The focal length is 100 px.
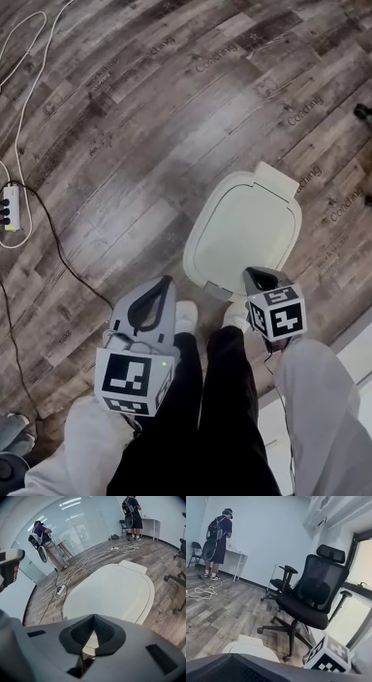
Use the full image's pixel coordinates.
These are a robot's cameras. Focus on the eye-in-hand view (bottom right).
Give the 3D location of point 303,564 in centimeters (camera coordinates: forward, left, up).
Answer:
(295.4, -66.5, 64.4)

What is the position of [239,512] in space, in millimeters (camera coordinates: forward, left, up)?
(2505, 869, 2211)

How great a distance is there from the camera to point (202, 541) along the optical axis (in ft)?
8.138

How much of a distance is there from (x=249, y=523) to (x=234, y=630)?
2.806m

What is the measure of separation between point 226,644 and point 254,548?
261.0 cm

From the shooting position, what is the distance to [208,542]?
5.599ft

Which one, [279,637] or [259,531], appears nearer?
[279,637]

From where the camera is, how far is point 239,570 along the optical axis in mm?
2868

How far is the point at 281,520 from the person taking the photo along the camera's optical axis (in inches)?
104.97

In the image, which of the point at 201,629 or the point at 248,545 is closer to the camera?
the point at 201,629

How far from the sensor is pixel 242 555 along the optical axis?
2.790 meters

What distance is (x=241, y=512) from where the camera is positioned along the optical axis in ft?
8.236

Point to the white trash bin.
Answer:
(249, 647)

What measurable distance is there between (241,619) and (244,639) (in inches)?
33.98

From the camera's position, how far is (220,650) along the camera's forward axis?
619 millimetres

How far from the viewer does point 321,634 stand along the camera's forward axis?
1723mm

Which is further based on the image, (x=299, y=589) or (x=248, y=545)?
(x=248, y=545)

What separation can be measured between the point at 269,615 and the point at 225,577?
68.09 inches
